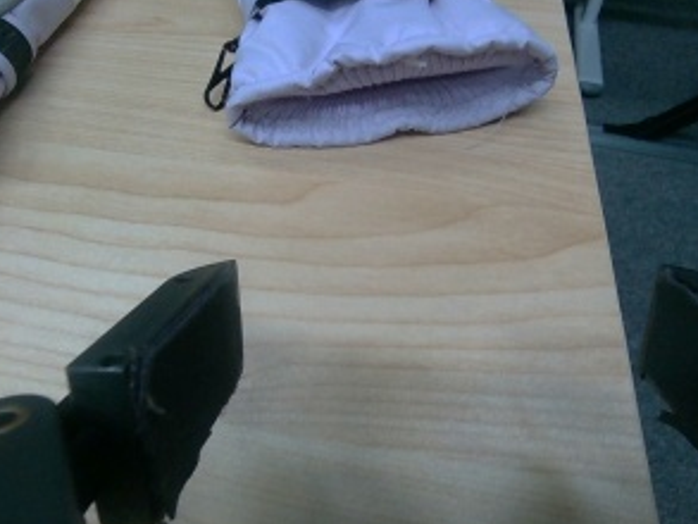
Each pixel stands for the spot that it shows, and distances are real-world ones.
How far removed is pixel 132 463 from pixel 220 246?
3.79 inches

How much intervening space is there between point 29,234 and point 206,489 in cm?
9.8

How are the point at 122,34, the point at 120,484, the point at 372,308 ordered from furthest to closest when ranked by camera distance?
1. the point at 122,34
2. the point at 372,308
3. the point at 120,484

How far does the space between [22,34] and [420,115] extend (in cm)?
15.2

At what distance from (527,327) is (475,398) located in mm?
27

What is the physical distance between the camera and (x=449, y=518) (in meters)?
0.107

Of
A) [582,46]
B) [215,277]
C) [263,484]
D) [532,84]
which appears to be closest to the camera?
[215,277]

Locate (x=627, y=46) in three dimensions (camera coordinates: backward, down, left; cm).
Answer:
(-154.1, -66.9, -86.3)

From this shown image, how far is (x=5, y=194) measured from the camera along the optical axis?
0.172 meters

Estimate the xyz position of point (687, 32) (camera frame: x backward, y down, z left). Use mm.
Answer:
(-1622, -759, -1115)

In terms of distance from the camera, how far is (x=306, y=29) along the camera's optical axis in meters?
0.182

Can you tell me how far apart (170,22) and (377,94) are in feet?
0.411

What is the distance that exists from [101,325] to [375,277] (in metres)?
0.073

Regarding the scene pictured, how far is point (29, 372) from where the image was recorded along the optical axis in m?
0.131

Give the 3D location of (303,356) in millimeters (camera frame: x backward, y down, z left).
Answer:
(-133, 24, 11)

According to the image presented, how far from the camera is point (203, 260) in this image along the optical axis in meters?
0.153

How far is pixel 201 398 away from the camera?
8.1 centimetres

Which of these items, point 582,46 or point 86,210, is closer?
point 86,210

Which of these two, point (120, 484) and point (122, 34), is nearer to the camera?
point (120, 484)

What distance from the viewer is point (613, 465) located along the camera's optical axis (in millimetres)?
112

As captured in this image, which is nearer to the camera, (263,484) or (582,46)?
(263,484)

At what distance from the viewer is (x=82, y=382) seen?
2.51 inches

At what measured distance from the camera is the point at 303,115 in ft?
0.584
